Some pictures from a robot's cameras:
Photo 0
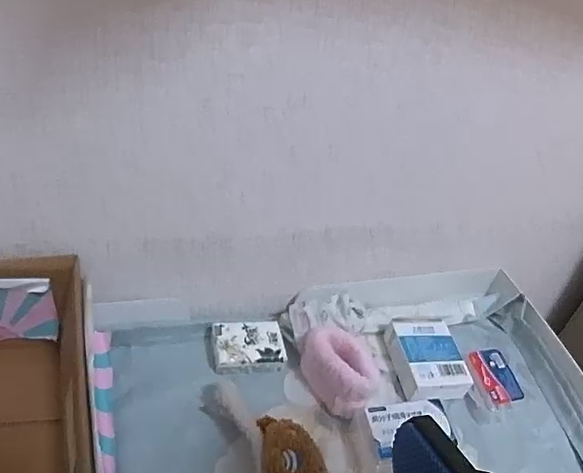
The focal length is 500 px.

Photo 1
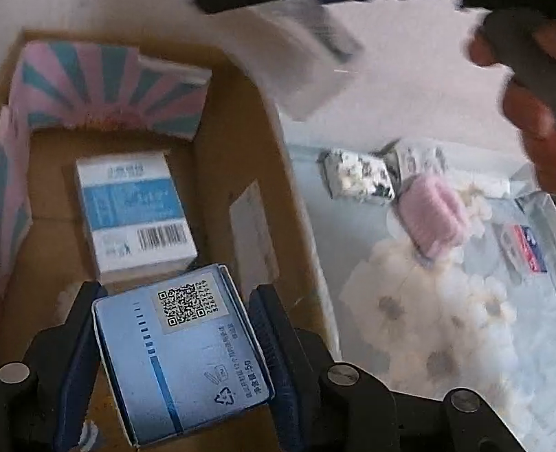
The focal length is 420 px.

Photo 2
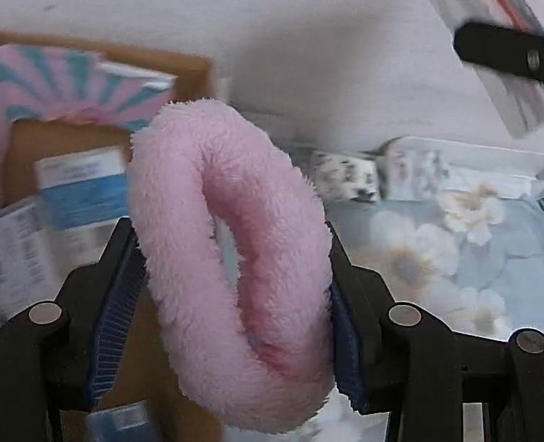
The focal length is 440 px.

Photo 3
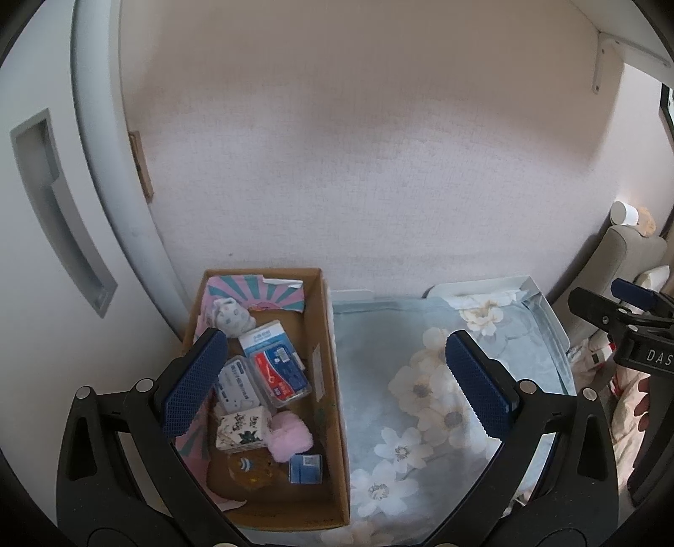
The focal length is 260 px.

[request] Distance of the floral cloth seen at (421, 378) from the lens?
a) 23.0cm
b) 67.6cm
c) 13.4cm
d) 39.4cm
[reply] d
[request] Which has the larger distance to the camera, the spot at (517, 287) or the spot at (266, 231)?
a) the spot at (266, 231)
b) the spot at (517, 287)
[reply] b
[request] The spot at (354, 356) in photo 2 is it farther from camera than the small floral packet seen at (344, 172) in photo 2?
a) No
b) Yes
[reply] a
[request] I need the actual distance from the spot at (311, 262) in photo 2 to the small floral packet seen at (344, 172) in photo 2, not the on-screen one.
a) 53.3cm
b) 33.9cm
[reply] b
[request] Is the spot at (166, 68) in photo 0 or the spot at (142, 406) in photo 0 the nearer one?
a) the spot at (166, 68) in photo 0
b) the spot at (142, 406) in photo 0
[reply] a
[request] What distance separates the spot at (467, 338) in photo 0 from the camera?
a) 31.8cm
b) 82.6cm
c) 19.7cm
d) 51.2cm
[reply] d
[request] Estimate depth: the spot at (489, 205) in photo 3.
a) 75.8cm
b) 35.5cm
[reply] b
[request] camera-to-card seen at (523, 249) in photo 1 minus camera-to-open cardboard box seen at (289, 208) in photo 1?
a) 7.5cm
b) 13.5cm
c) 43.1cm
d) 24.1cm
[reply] d
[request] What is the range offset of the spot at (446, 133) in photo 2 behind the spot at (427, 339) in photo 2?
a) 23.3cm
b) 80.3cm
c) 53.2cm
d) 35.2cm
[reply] d
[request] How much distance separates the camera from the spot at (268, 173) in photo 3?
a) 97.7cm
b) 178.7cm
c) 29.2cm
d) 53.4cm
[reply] c
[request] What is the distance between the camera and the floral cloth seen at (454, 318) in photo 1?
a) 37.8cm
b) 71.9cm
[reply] a
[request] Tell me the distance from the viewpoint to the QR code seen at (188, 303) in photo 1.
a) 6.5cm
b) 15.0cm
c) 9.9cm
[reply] c
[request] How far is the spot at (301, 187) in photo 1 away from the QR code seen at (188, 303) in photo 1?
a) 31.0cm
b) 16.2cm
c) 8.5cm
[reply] a
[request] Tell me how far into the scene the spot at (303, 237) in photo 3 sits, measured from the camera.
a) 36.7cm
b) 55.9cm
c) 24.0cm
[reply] a
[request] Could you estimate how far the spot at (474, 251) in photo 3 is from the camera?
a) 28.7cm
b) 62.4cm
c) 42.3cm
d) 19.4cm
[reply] c
